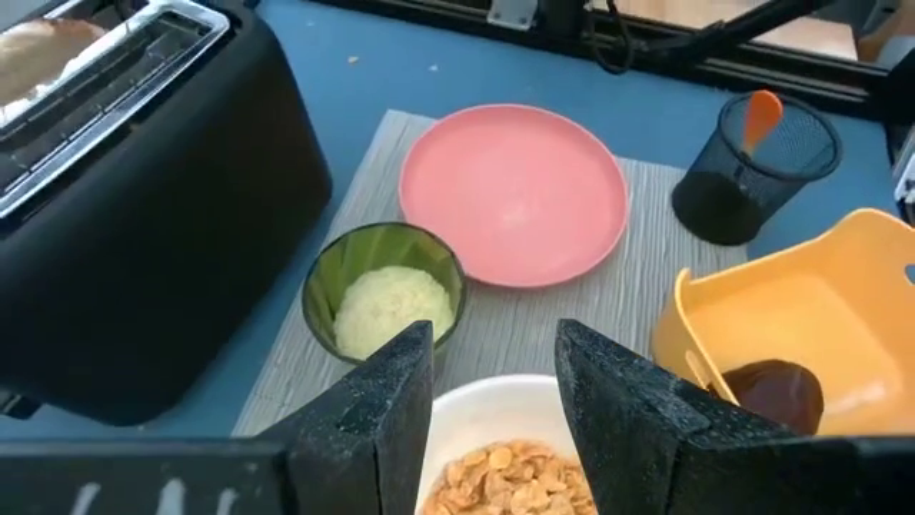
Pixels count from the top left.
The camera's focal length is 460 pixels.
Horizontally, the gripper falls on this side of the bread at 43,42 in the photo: right
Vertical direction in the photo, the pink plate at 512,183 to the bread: up.
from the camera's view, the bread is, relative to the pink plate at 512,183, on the left.
